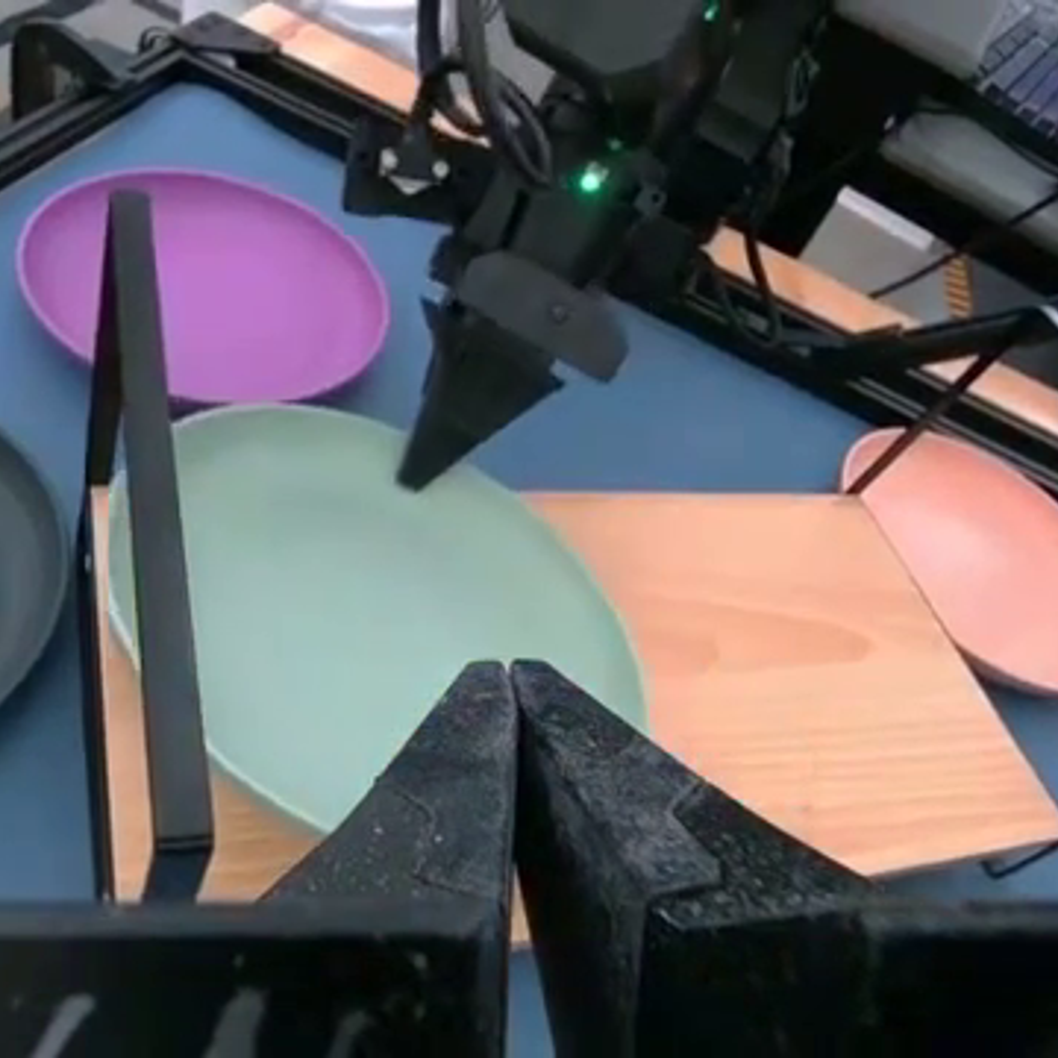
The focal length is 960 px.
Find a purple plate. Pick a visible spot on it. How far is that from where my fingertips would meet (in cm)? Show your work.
Where the fingertips would meet: pixel (510, 703), depth ≈ 11.0 cm
Purple plate: pixel (274, 298), depth ≈ 54.5 cm
Ahead = object depth - fingertip depth = 54.5 - 11.0 = 43.5 cm
Right of the fingertips ≈ -9.4 cm
Down from the fingertips ≈ -15.6 cm
Straight-line distance = sqrt(ahead^2 + right^2 + down^2) = sqrt(43.5^2 + (-9.4)^2 + (-15.6)^2) = 47.2 cm
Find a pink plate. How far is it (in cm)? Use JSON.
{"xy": [1012, 571], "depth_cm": 60.8}
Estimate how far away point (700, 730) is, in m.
0.404
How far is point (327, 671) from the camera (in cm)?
34.9
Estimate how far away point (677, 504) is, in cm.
48.9
